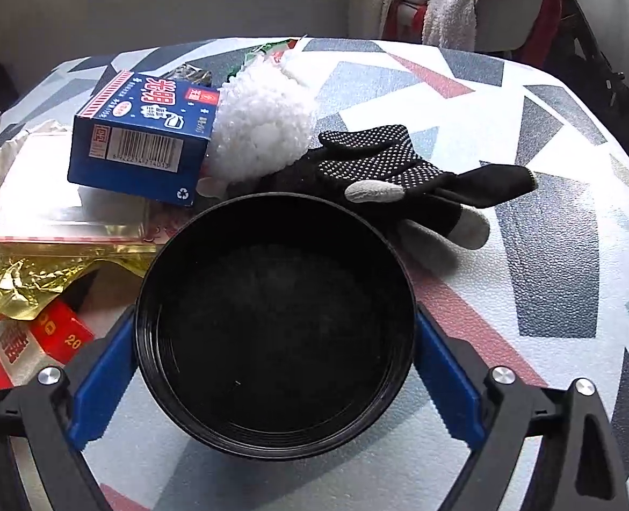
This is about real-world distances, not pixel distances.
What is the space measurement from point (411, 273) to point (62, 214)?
200mm

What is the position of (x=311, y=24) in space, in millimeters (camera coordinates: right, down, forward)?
(10, -823, 983)

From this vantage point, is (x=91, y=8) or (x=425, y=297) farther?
(x=91, y=8)

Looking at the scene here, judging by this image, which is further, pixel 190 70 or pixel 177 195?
pixel 190 70

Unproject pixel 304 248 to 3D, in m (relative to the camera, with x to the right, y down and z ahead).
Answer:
(-0.004, -0.003, 0.132)

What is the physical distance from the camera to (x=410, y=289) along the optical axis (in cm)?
11.0

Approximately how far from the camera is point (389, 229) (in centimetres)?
19.1

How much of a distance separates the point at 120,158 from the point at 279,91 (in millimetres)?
92

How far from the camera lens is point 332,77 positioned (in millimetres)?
312

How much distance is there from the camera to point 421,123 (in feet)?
0.84

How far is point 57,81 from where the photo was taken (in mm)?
397

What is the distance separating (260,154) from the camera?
0.551ft

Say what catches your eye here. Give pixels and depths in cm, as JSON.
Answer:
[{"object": "white fluffy wad", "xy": [266, 126], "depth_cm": 16.0}, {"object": "black bowl", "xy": [276, 346], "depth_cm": 12.0}, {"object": "black dotted glove", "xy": [411, 175], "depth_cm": 17.0}]

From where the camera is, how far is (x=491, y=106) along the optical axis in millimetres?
277

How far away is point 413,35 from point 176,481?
100.0 cm

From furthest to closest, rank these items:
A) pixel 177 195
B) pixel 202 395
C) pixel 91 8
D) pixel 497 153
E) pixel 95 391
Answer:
pixel 91 8 → pixel 497 153 → pixel 177 195 → pixel 202 395 → pixel 95 391

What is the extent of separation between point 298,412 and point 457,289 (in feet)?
0.35

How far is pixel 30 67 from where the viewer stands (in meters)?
0.70
